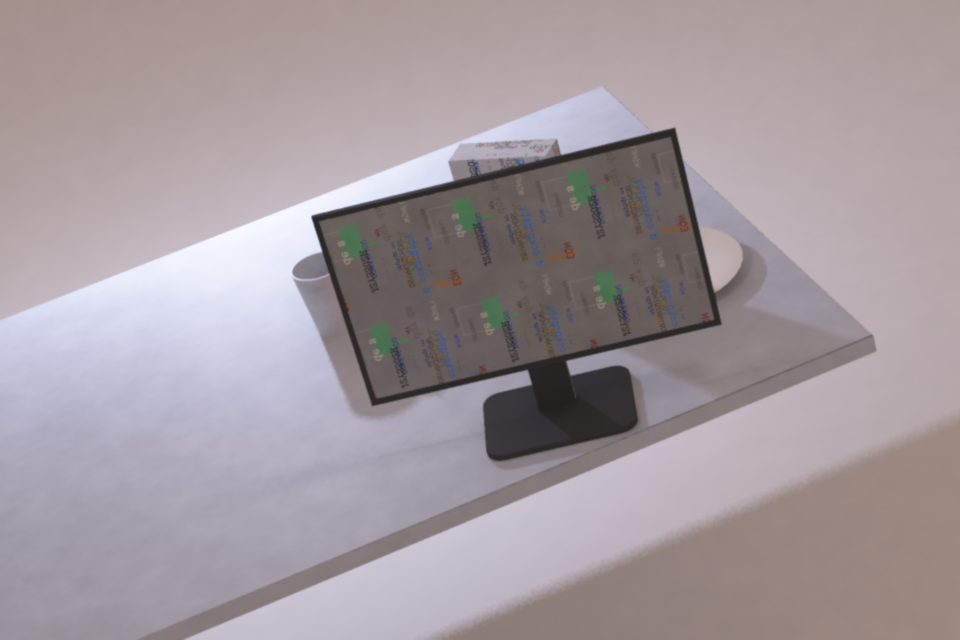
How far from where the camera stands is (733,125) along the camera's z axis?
5.676m

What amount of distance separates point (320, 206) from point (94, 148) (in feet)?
6.945

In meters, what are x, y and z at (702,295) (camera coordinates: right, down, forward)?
(0.311, -0.034, 3.588)

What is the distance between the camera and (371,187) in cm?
444.9

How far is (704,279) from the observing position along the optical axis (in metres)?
3.575

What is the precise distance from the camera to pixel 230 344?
4.101 m

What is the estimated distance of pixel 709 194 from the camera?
4128 millimetres

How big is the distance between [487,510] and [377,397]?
0.771 ft

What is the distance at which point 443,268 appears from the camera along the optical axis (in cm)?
355.1

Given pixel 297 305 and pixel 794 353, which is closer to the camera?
pixel 794 353

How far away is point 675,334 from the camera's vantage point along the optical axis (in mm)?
3619

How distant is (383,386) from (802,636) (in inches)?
35.81

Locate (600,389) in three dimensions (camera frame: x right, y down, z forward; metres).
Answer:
(0.174, 0.100, 3.697)

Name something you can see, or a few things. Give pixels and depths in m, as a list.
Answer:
- cup (318, 294): 3.991 m

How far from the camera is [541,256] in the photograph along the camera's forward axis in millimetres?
3547

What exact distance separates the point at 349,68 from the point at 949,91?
1.620 metres

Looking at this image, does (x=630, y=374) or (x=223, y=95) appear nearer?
(x=630, y=374)

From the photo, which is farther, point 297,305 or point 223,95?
point 223,95
